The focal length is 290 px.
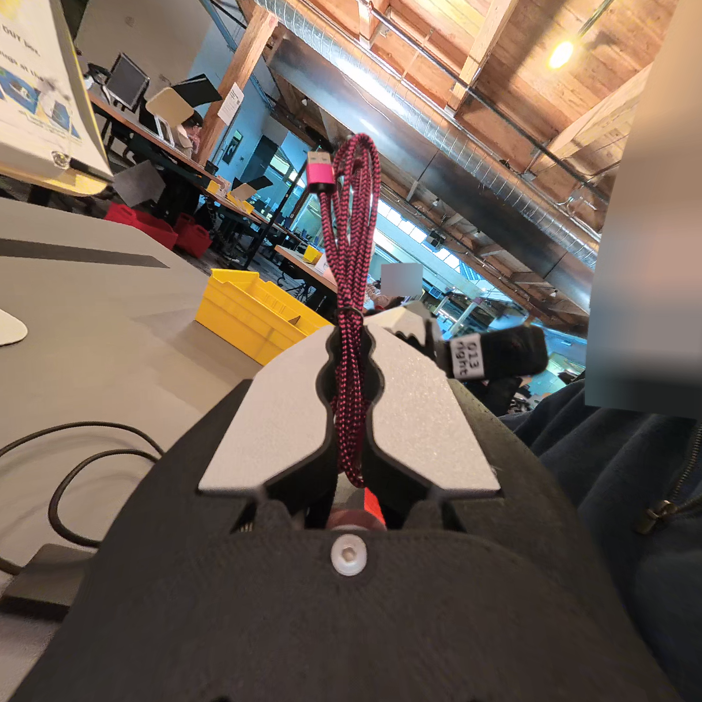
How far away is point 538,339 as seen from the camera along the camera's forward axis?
0.767 ft

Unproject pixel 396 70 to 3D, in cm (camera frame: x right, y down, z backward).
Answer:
(57.5, -351.3, -368.8)

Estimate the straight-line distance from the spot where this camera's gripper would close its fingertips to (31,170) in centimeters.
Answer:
30.9

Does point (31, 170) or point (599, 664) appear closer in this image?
point (599, 664)

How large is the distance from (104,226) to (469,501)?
885 millimetres

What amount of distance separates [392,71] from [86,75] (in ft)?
9.876

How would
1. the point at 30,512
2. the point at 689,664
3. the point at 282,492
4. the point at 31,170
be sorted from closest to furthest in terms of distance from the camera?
the point at 282,492
the point at 689,664
the point at 30,512
the point at 31,170

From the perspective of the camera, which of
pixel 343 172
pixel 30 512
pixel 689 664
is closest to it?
pixel 343 172

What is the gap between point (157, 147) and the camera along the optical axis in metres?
2.085

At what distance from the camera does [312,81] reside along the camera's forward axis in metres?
3.904

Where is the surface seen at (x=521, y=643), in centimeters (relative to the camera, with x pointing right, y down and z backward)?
(2.3, 4.0, -4.0)

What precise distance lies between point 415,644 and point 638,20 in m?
3.865

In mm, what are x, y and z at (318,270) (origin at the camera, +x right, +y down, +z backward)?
(-228, -564, -2071)

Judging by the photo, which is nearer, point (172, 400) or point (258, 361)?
point (172, 400)

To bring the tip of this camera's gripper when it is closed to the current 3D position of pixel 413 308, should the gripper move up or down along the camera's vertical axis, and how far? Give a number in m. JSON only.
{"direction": "up", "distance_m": 0.023}

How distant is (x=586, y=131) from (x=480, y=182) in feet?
4.064

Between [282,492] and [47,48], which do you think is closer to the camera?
[282,492]

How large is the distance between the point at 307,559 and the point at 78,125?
43.0cm

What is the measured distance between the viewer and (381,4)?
3.147 meters

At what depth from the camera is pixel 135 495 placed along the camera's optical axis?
0.203 ft

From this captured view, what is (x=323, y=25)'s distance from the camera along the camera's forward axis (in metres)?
3.192

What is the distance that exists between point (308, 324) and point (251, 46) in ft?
15.436

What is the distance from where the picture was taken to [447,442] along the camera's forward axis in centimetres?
7.3

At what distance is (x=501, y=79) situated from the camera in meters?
3.135

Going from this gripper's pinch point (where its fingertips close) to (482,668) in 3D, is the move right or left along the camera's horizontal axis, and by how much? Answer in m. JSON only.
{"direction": "right", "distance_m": 0.017}

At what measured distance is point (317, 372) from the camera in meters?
0.096

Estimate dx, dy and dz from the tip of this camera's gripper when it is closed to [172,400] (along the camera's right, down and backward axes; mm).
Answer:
(-210, 69, -204)
